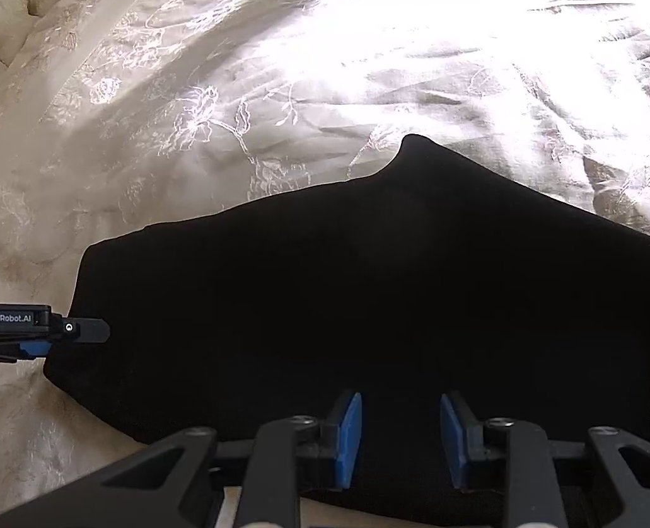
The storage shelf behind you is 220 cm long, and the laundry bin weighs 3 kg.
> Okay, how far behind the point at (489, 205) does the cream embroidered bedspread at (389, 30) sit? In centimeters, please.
15.8
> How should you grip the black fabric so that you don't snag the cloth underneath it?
Pinch just the black fabric gently at its edge and lift it slowly, keeping your fingertips off the embroidery.
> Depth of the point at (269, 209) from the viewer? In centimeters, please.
29.4
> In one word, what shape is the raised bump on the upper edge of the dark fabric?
Pointed
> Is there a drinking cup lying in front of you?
No, there isn't.
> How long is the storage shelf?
The storage shelf is 220 cm long.
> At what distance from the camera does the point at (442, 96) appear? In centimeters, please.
31.0
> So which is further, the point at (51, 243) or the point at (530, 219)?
point at (51, 243)
